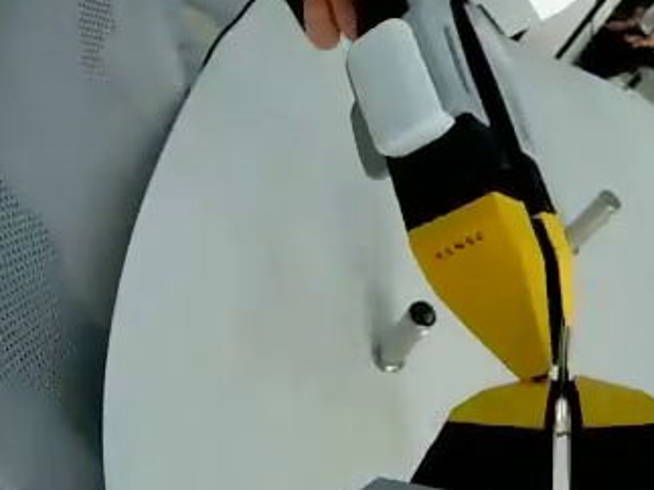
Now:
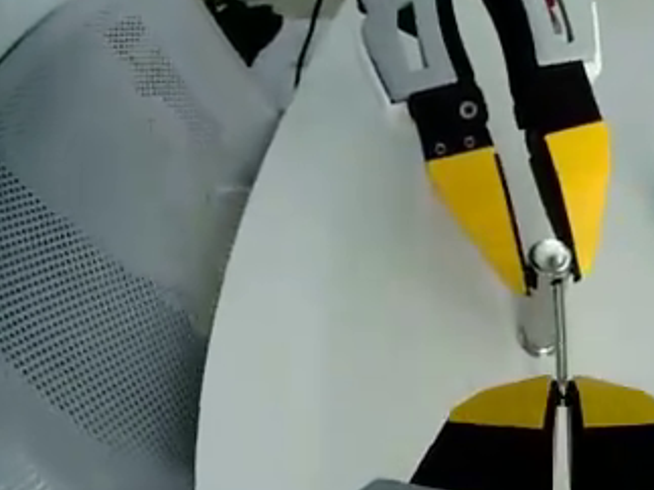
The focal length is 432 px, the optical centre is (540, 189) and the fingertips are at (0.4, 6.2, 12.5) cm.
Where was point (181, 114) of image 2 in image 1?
[107, 66]
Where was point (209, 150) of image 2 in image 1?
[124, 111]
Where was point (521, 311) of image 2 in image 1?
[383, 332]
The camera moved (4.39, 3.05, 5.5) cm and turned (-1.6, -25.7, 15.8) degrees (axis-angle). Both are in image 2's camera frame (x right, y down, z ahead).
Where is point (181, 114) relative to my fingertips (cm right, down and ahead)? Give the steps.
In image 1: (107, 66)
Lens distortion: too large to triangulate
Depth ~ 19.7 cm
Right of the camera ~ -22.6 cm
Down from the camera ~ -4.7 cm
Offset = (right, down, depth) - fingertips = (-22.6, -4.7, 19.7) - (0.4, 6.2, 12.5) = (-23.0, -10.9, 7.2) cm
Between the fingers? no
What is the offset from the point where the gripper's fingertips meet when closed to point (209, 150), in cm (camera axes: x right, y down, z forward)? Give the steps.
In image 1: (124, 111)
Lens distortion: too large to triangulate
Depth ~ 21.8 cm
Right of the camera ~ -21.5 cm
Down from the camera ~ -2.5 cm
Offset = (right, down, depth) - fingertips = (-21.5, -2.5, 21.8) - (0.4, 6.2, 12.5) = (-21.9, -8.7, 9.3) cm
Between the fingers? no
